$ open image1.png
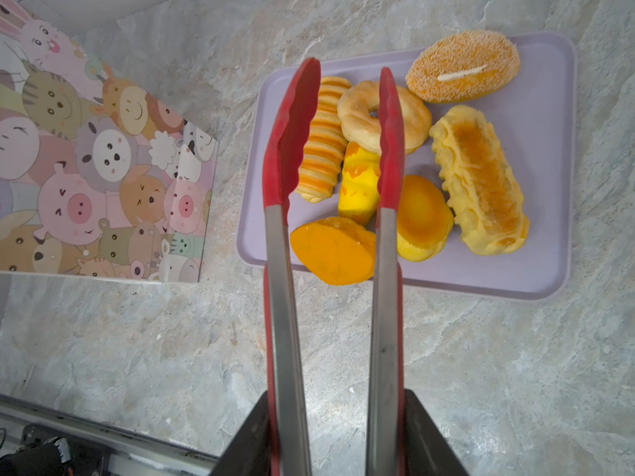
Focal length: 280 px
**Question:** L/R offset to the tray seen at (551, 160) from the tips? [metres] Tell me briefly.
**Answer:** About 0.22 metres right, I think.

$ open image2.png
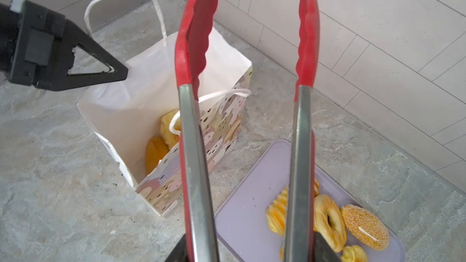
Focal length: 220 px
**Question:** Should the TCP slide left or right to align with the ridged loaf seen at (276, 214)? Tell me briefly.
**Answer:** Going by the photo, right.

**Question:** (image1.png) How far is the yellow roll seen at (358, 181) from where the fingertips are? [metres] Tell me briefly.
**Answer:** Estimated at 0.25 metres.

